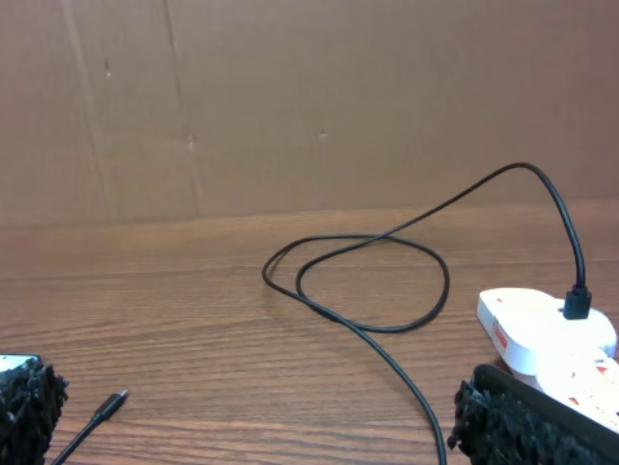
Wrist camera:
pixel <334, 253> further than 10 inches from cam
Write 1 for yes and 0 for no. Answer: 1
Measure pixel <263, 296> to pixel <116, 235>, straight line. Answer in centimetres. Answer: about 29.2 centimetres
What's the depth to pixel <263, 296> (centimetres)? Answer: about 44.3 centimetres
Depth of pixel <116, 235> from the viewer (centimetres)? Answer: about 59.9 centimetres
